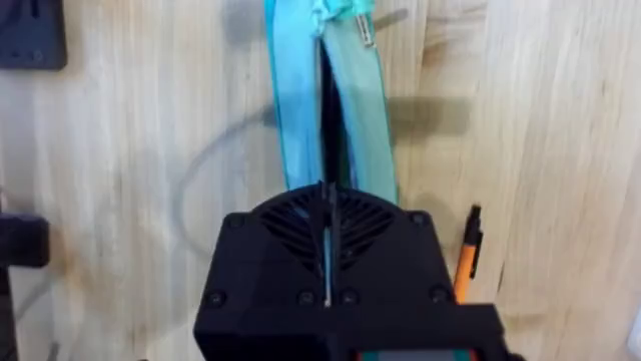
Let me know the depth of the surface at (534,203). The surface at (534,203) sits 0.311 m from the camera.
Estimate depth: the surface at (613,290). Judging by eye, the surface at (613,290) is 0.324 m from the camera.
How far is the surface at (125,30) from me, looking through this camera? The camera sees the surface at (125,30) at a depth of 0.296 m.
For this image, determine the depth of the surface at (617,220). The depth of the surface at (617,220) is 0.312 m.
